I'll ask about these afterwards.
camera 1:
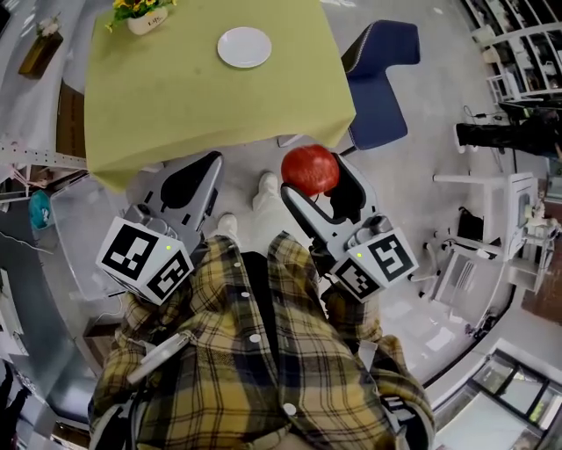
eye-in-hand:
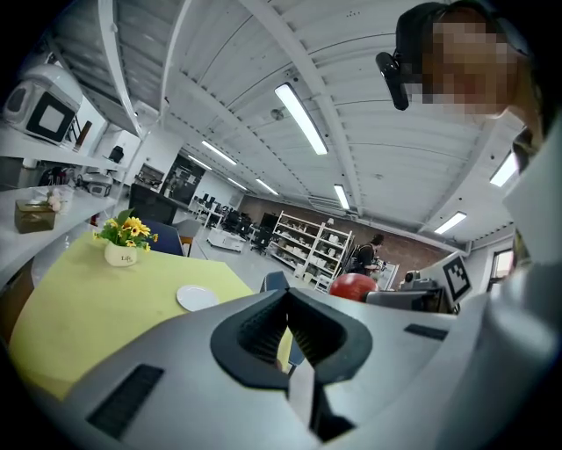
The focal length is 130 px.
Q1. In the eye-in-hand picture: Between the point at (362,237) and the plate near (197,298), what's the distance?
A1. 15.8 feet

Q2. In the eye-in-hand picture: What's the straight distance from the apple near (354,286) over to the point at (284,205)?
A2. 17.0 feet

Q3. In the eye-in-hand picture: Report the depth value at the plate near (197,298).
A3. 1.3 feet

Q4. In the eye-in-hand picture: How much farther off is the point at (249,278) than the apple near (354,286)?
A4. 8.0 feet

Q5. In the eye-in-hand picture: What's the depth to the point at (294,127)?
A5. 7.1 feet

